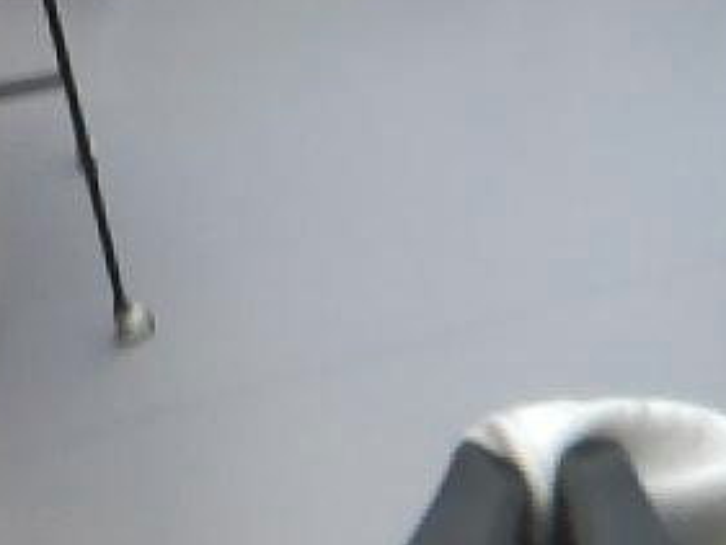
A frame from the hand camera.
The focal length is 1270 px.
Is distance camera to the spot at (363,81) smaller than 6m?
yes
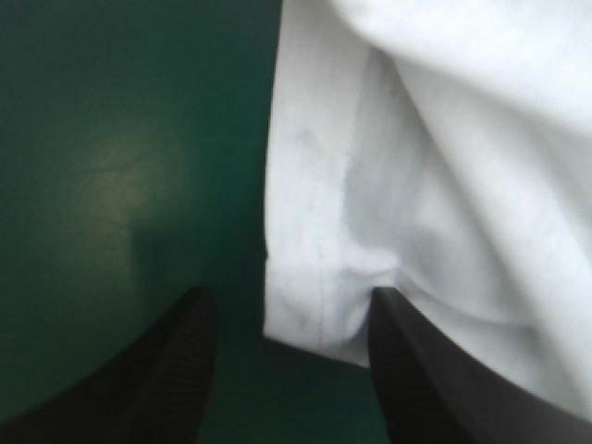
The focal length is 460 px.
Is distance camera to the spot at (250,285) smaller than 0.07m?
no
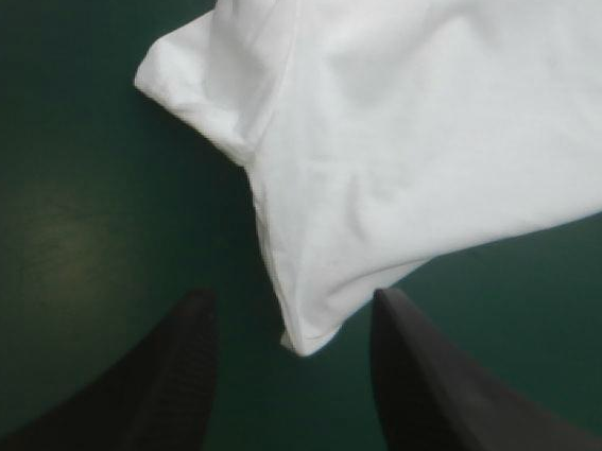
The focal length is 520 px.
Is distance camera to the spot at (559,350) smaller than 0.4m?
yes
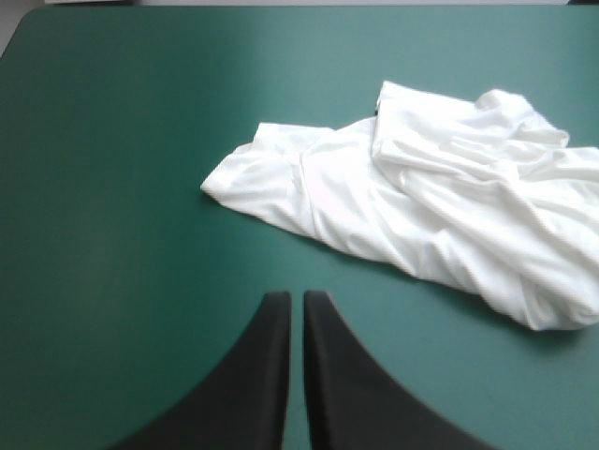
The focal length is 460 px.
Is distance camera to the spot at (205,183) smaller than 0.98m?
yes
